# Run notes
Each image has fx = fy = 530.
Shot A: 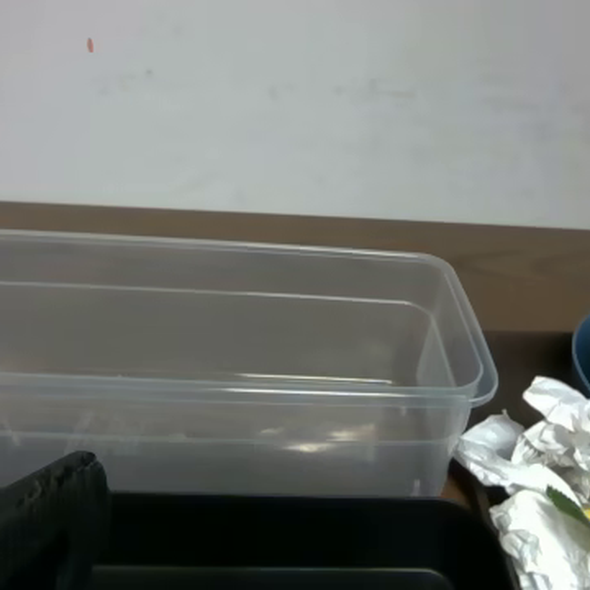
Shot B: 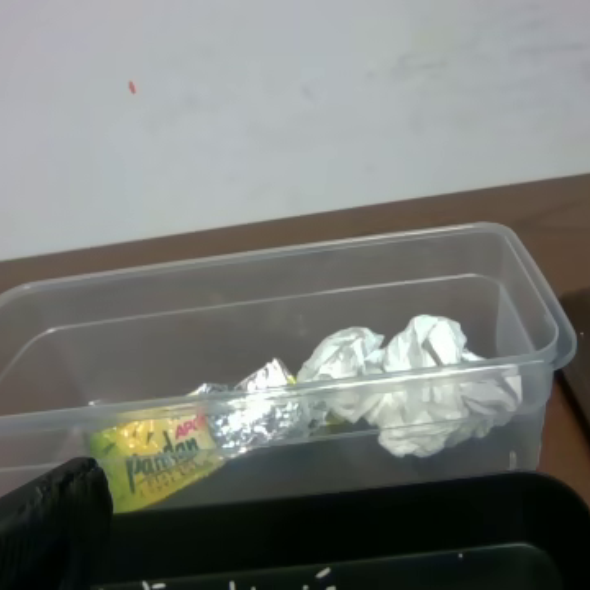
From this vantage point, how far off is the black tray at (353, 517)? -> Approximately 24.5 centimetres
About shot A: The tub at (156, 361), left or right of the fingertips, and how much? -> Left: 13.4 centimetres
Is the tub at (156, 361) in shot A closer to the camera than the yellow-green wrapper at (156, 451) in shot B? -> No
